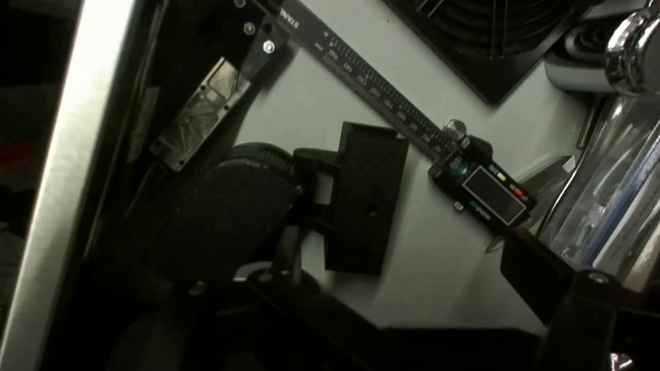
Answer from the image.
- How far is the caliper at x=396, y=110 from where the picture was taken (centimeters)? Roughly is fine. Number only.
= 21
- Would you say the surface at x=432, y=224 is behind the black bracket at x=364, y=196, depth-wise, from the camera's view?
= Yes
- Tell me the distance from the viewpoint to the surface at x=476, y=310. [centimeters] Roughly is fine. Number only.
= 26
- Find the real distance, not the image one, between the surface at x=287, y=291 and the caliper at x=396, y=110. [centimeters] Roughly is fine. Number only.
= 14
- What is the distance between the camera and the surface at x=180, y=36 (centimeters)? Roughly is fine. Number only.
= 19
